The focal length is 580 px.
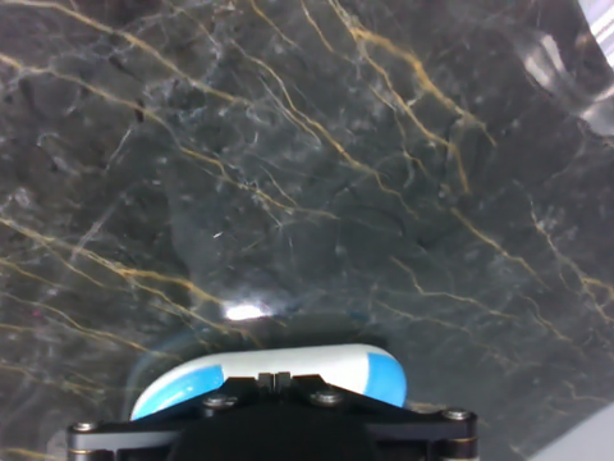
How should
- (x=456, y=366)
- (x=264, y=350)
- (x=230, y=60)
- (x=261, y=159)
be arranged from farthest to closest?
(x=456, y=366), (x=264, y=350), (x=261, y=159), (x=230, y=60)

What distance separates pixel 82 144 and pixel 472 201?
0.637 ft

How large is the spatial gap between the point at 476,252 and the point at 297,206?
121 mm

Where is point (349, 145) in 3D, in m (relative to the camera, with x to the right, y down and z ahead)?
(0.019, -0.038, 0.256)

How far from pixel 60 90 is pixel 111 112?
19mm

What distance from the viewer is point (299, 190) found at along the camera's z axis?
10.40 inches

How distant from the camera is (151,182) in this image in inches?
9.30

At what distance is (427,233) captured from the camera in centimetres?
31.0

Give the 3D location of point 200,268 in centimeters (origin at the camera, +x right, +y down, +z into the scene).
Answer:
(-5.1, 1.8, 27.5)

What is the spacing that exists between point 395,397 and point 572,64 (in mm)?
215

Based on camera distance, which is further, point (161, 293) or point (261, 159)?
point (161, 293)

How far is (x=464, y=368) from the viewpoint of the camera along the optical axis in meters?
0.416

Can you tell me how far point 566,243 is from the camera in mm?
356

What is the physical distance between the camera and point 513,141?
0.287 m

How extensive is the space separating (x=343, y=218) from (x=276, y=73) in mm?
87

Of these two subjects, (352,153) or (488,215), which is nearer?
(352,153)

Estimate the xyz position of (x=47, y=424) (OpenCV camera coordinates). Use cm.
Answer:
(-14.1, 10.6, 31.3)

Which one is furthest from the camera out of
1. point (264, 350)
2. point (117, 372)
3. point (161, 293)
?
point (264, 350)

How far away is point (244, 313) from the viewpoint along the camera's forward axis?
30.6 centimetres

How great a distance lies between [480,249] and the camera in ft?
1.092

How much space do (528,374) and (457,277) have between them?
0.526 ft

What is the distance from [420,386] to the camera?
1.358 ft

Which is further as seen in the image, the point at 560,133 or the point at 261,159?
the point at 560,133
